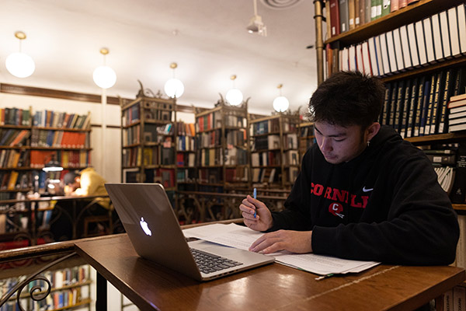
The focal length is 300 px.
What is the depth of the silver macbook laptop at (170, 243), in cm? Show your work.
Edges: (104, 184), (239, 272)
True span ≈ 33.9 cm
Span in pixels = √((239 - 104)² + (272 - 184)²) = 161 px
Depth = focal length · true span / span in pixels = 300 · 33.9 / 161 = 63.2 cm
